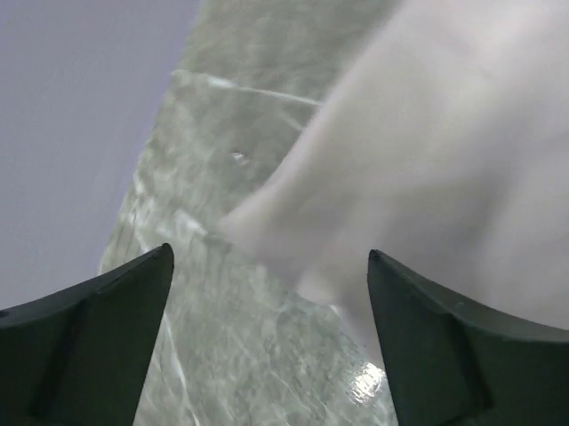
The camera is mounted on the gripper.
Input: am i right that the surface at (238, 319) is further from camera than the surface at (540, 159)
[A] No
[B] Yes
Output: B
Input: What distance separates the surface at (317, 144) from the surface at (427, 400)?
[A] 14.1 cm
[B] 9.3 cm
[C] 6.2 cm
[D] 4.1 cm
Output: A
Input: Relative to the camera, is the surface at (137, 224) farther off than the surface at (427, 400)?
[A] Yes
[B] No
Output: A
